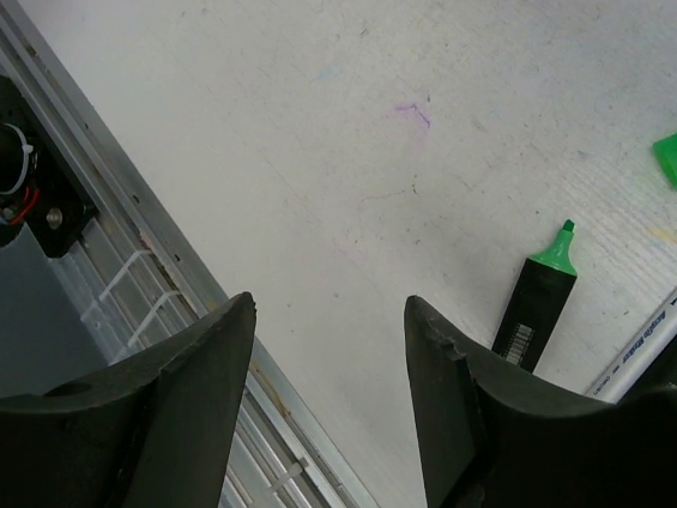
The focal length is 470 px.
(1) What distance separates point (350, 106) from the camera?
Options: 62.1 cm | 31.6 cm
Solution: 31.6 cm
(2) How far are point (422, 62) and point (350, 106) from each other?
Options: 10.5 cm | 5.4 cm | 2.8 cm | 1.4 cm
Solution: 5.4 cm
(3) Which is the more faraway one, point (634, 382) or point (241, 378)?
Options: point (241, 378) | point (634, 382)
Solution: point (634, 382)
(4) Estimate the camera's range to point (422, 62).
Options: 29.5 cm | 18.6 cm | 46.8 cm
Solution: 29.5 cm
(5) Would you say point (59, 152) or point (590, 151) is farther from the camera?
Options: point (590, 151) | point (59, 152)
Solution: point (59, 152)
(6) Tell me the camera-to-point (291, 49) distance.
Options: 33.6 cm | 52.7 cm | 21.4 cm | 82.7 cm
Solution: 33.6 cm
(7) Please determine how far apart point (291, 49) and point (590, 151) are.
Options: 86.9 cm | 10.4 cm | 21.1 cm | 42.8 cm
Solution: 21.1 cm
